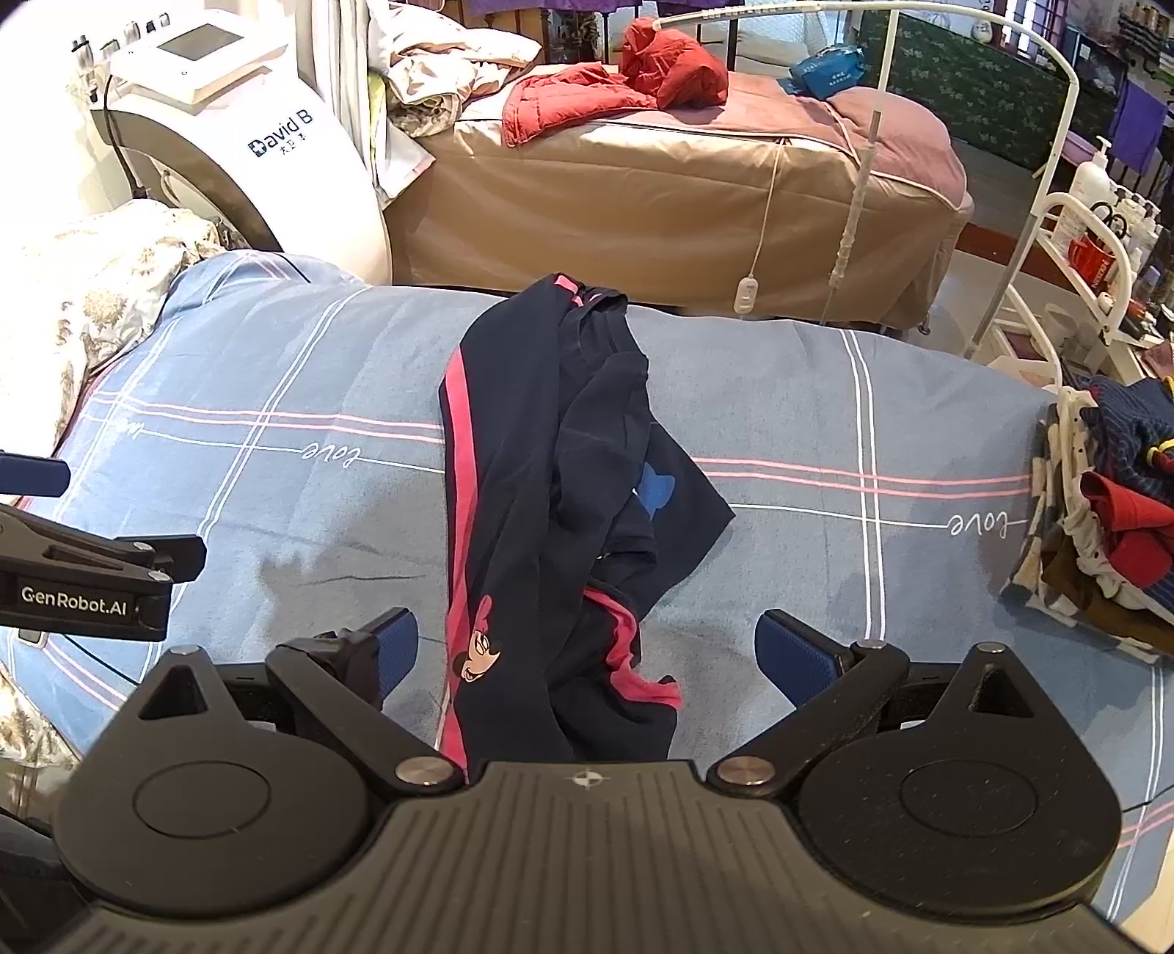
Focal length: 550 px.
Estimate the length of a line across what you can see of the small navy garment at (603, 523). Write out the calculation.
Physical span ≈ 23.4 cm
Opposite edges: (449, 524), (727, 523)
Span in the image = √((727 - 449)² + (524 - 523)²) = 278 px
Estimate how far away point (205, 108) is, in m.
0.601
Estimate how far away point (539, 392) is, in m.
0.496
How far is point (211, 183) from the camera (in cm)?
67.6
